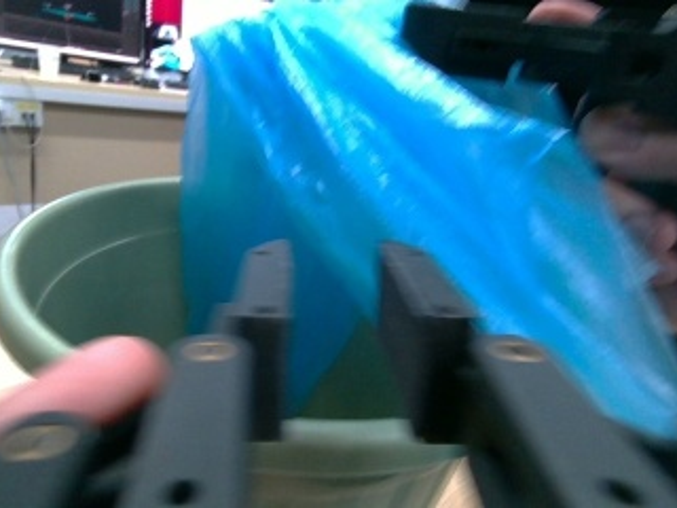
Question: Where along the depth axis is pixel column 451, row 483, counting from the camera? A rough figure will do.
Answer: 36 cm

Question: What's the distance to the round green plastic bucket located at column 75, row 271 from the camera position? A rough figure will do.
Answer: 20 cm

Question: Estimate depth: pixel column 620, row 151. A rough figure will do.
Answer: 16 cm

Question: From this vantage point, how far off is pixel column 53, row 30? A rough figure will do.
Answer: 163 cm

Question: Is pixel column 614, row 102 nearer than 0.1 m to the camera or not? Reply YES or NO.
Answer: NO

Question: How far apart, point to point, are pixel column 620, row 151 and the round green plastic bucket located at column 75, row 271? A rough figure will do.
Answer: 23 cm

